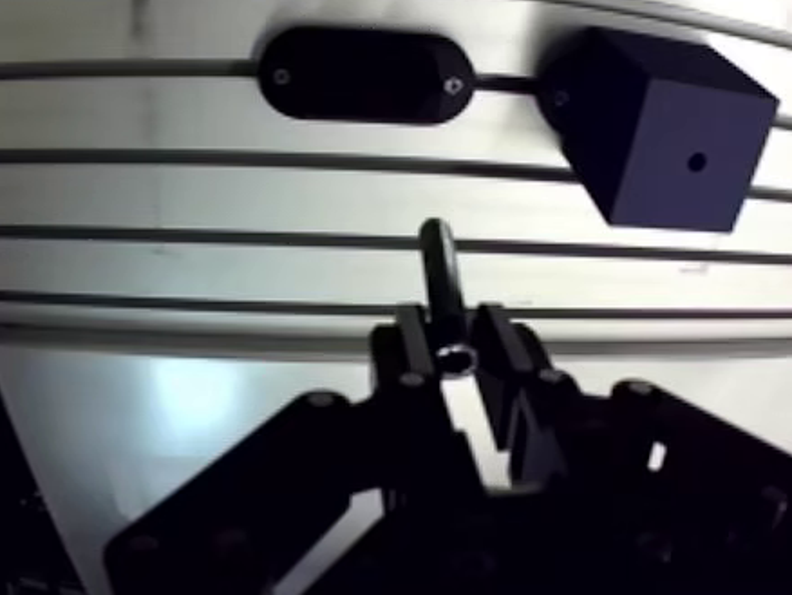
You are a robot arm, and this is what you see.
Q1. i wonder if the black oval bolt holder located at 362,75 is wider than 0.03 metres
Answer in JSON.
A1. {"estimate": true}

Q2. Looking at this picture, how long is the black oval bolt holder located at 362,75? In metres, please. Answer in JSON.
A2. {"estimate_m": 0.106}

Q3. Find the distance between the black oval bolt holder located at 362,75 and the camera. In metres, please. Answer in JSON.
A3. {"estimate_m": 0.312}

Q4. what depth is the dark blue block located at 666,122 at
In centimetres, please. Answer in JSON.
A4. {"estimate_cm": 26.9}

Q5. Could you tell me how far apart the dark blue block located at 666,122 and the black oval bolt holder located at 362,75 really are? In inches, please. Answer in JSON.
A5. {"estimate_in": 5.5}

